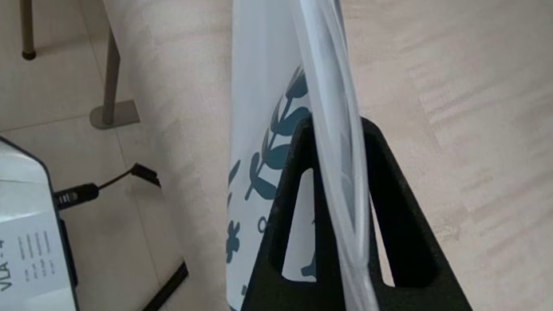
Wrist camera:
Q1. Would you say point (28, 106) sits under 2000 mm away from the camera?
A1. Yes.

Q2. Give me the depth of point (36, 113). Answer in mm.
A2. The depth of point (36, 113) is 962 mm.

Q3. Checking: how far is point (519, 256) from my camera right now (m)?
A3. In camera coordinates, point (519, 256) has a depth of 0.271 m.

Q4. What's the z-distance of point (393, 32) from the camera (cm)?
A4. From the viewpoint of this photo, point (393, 32) is 28.9 cm away.

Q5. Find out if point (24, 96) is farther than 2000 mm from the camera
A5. No.

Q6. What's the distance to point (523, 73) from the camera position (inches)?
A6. Point (523, 73) appears at a camera distance of 12.4 in.

